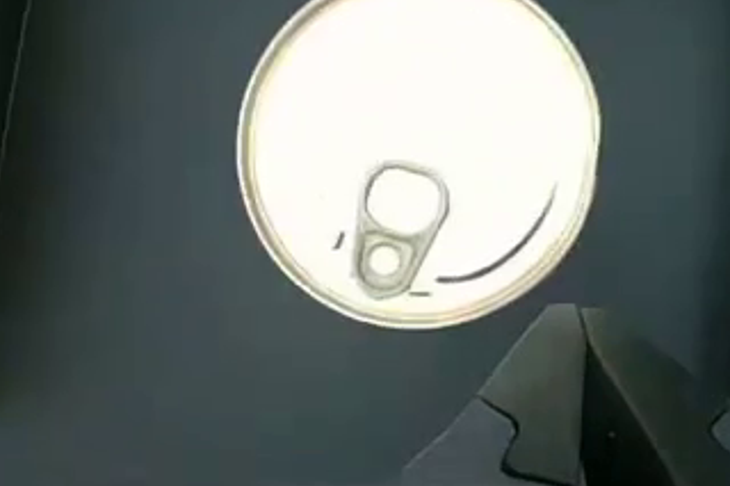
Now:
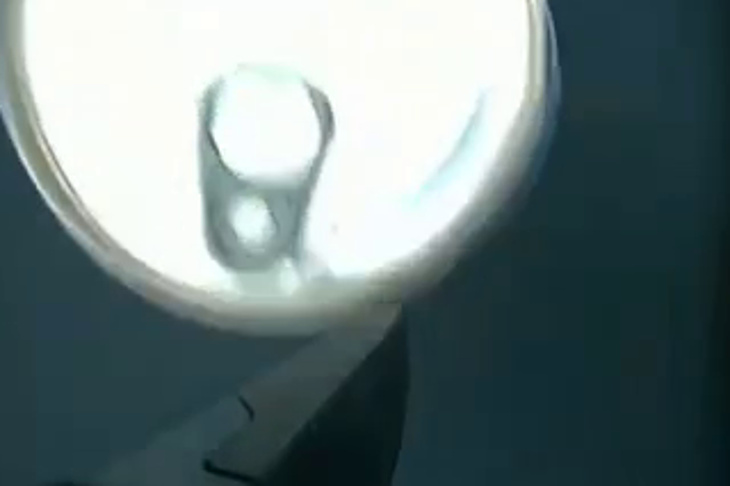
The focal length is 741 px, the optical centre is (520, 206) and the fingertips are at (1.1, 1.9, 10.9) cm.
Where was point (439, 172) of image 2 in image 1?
[512, 252]
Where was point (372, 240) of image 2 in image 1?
[463, 289]
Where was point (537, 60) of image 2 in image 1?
[587, 184]
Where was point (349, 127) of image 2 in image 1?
[458, 213]
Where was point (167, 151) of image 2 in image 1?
[336, 209]
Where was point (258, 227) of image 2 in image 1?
[390, 270]
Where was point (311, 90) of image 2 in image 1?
[439, 184]
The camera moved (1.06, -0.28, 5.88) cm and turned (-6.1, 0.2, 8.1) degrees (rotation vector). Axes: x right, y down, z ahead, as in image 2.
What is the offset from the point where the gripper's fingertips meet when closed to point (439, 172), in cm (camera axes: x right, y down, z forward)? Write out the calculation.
Match in image 1: (512, 252)
Lens distortion: small
Without the rotation = (512, 252) rotated by (6.1, -0.2, -8.1) degrees = (510, 174)
Parallax in x = 510 - 439 = 71 px
Pixels from centre = 510 - 520 = -10 px
Depth = (focal length × move right - pixels from centre × move ahead) / parallax = (741 × 1.06 - (-10) × 5.88) / 71 = (785.46 - (-58.8)) / 71 = 844.26 / 71 = 11.9 cm
Right of the camera = (x - centre x) × depth / focal length = (439 - 520) × 11.9 / 741 = -1.3 cm
Down from the camera = (y - centre y) × depth / focal length = (172 - 206) × 11.9 / 741 = -0.5 cm
Offset = (right, down, depth) - fingertips = (-1.3, -0.5, 11.9) - (1.1, 1.9, 10.9) = (-2.4, -2.4, 1.0) cm
Between the fingers? no
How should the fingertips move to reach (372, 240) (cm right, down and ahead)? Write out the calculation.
Match in image 1: (463, 289)
Lens distortion: small
Without the rotation = (463, 289) rotated by (6.1, -0.2, -8.1) degrees = (467, 217)
Parallax in x = 467 - 372 = 95 px
Pixels from centre = 467 - 520 = -53 px
Depth = (focal length × move right - pixels from centre × move ahead) / parallax = (741 × 1.06 - (-53) × 5.88) / 95 = (785.46 - (-311.64)) / 95 = 1097.1 / 95 = 11.5 cm
Right of the camera = (x - centre x) × depth / focal length = (372 - 520) × 11.5 / 741 = -2.3 cm
Down from the camera = (y - centre y) × depth / focal length = (240 - 206) × 11.5 / 741 = 0.5 cm
Offset = (right, down, depth) - fingertips = (-2.3, 0.5, 11.5) - (1.1, 1.9, 10.9) = (-3.4, -1.4, 0.6) cm
Between the fingers? maybe
